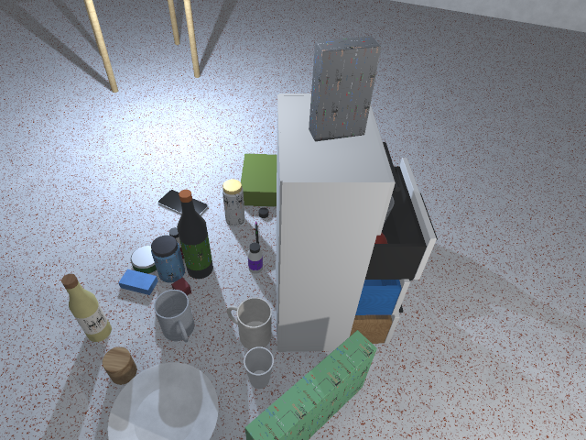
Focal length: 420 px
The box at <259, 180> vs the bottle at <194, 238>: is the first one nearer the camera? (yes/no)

No.

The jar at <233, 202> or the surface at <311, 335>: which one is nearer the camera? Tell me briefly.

the surface at <311, 335>

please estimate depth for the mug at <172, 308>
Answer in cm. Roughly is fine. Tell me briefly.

112 cm from the camera.

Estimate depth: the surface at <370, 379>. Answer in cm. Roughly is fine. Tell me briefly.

Estimated at 104 cm.

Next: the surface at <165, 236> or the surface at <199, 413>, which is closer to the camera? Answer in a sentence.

The surface at <199, 413> is nearer.

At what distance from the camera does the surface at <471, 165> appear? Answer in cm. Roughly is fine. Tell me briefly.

Around 164 cm.

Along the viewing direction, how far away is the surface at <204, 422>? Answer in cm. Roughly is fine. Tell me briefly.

Close to 95 cm.

